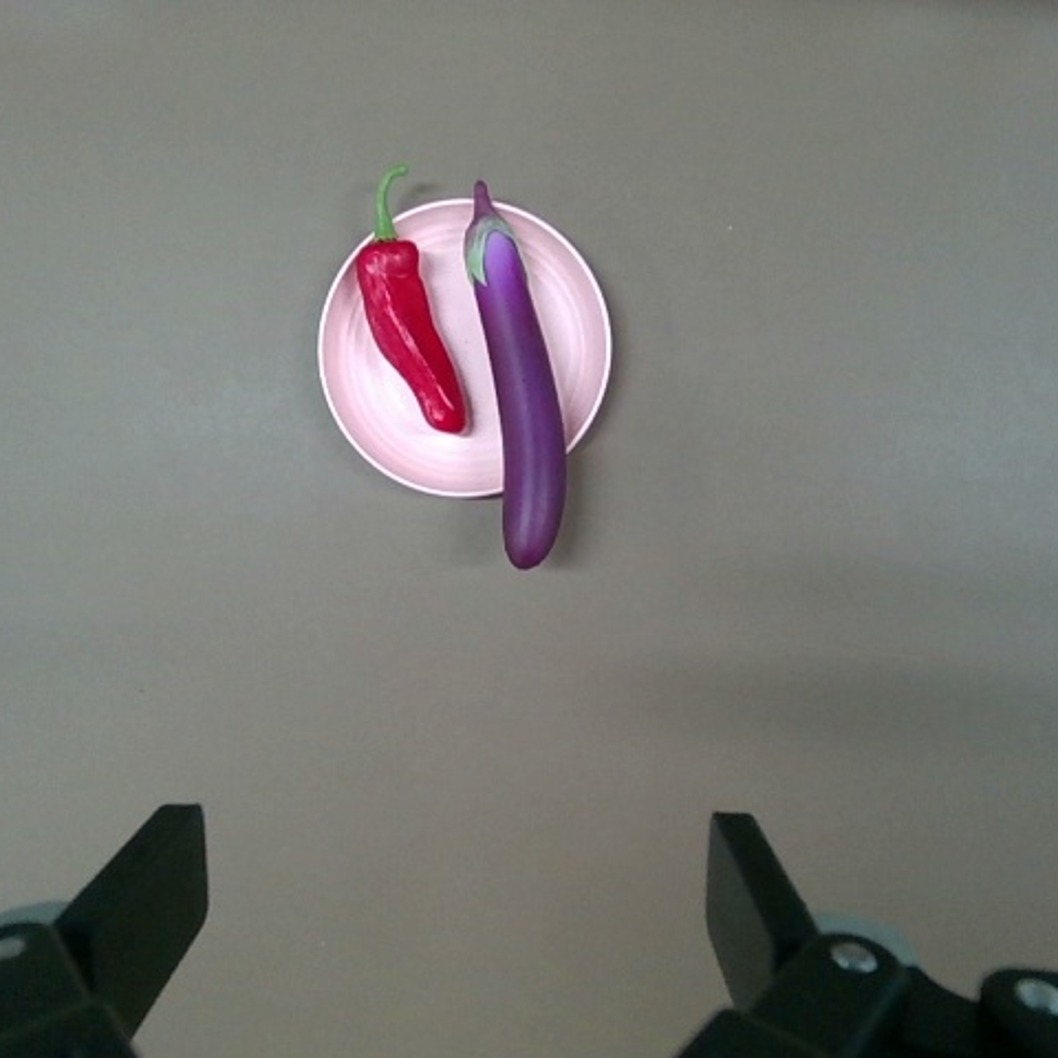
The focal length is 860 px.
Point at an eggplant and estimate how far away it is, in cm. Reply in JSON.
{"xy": [527, 395], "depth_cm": 53.5}
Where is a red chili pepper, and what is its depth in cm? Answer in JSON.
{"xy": [389, 263], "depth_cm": 55.5}
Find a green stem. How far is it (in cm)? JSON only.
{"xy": [384, 214], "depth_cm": 55.5}
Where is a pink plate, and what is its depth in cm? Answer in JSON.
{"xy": [375, 408], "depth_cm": 59.8}
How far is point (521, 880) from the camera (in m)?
0.621
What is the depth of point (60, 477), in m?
0.627
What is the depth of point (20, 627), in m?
0.637
